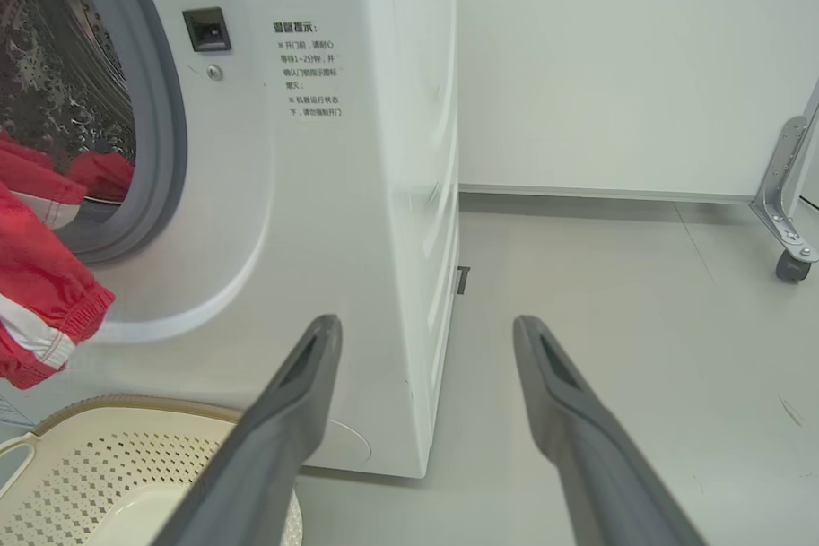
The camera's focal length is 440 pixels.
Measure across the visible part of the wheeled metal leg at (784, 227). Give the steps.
True span ≈ 25.5 cm
Endpoints: (778, 140), (789, 281)
Span in pixels = √((789 − 778)² + (281 − 140)²) = 141 px
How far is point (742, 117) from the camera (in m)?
0.741
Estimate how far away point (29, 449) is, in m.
0.424
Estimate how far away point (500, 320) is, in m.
0.733
